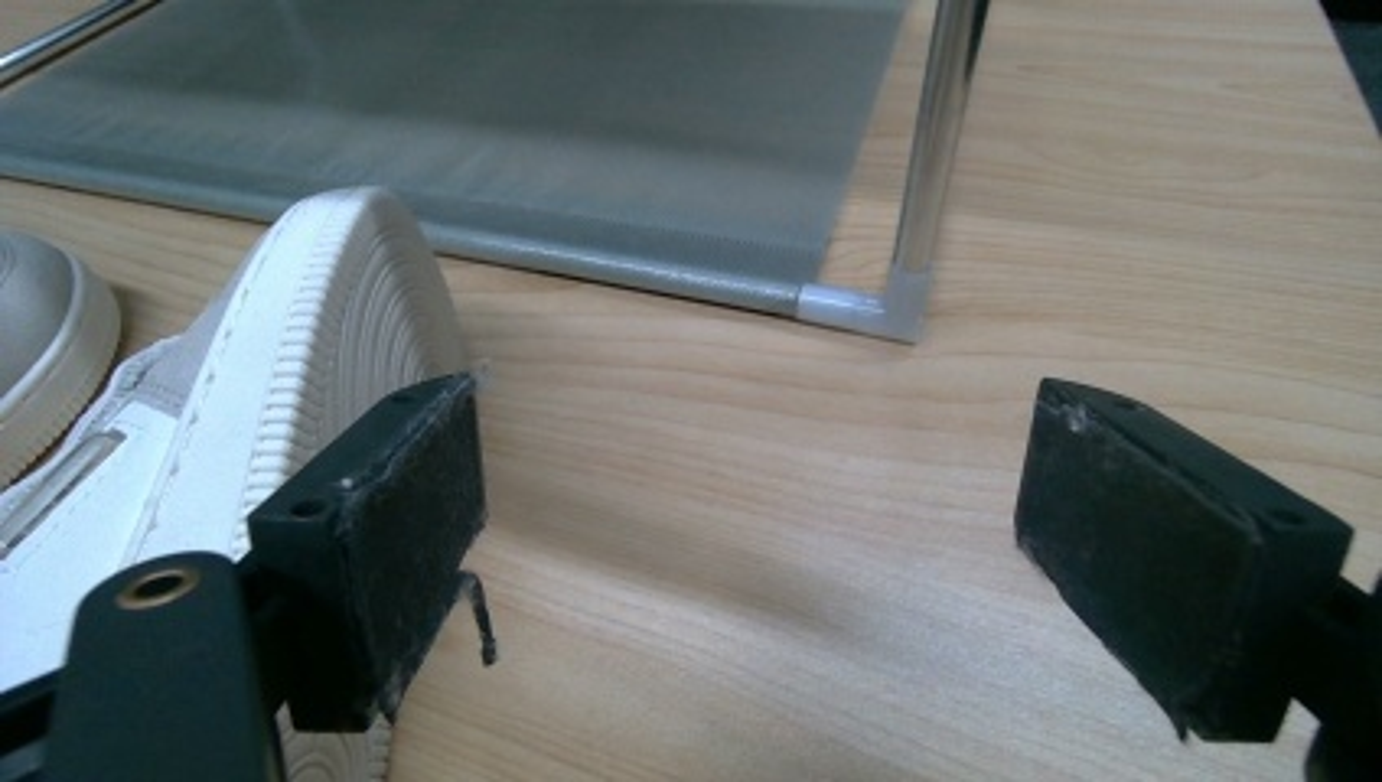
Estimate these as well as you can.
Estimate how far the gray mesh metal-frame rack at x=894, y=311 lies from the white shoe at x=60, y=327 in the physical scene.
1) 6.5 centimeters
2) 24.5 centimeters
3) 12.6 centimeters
2
